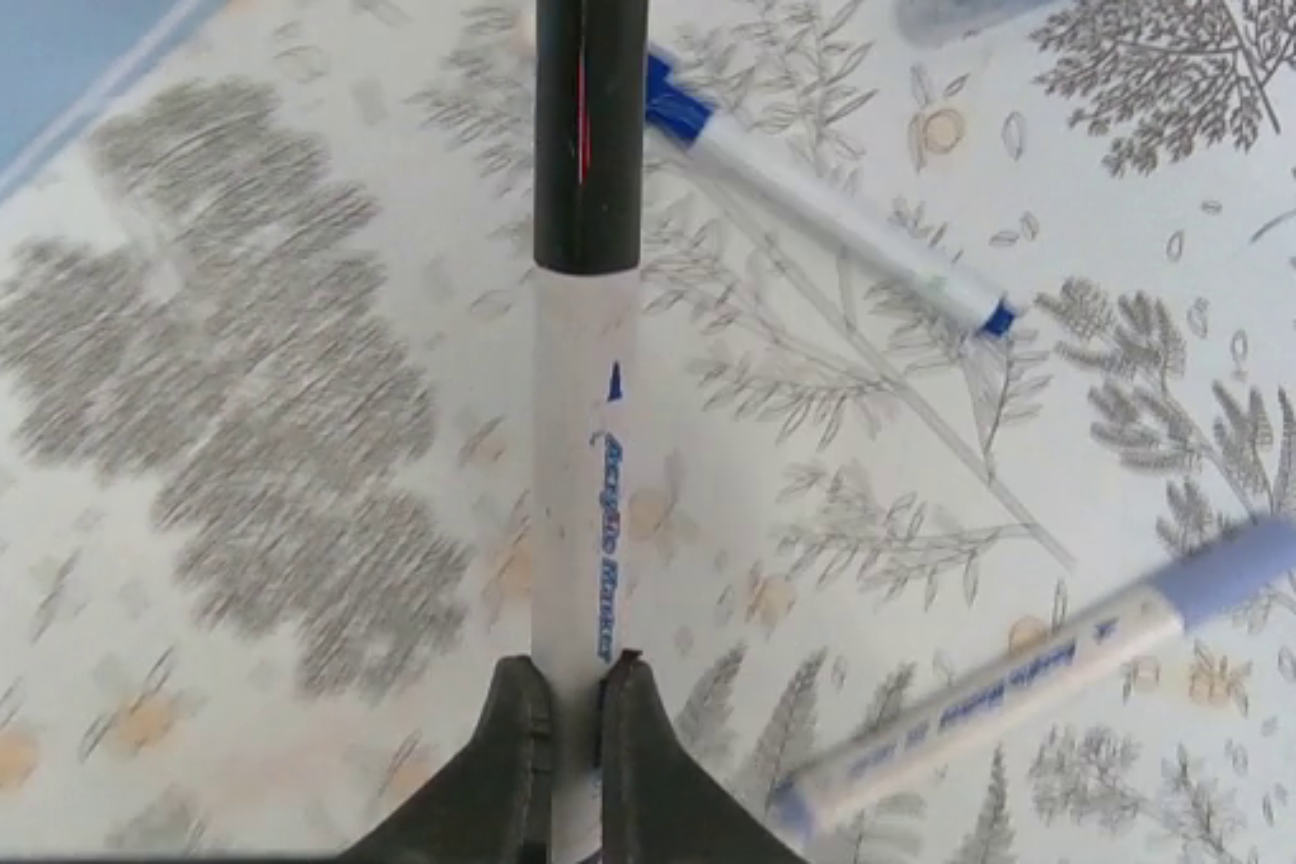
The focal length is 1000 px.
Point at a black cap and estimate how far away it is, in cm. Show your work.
Pixel: (588, 16)
Edges: (537, 124), (641, 126)
Size in the image = sqrt((641 - 537)**2 + (126 - 124)**2) = 104 px
Real size ~ 1.1 cm
Depth = focal length * real size / size in the image = 1000 * 1.1 / 104 = 10.6 cm
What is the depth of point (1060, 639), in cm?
21.5
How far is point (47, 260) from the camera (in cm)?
20.5
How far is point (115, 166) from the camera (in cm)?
20.0
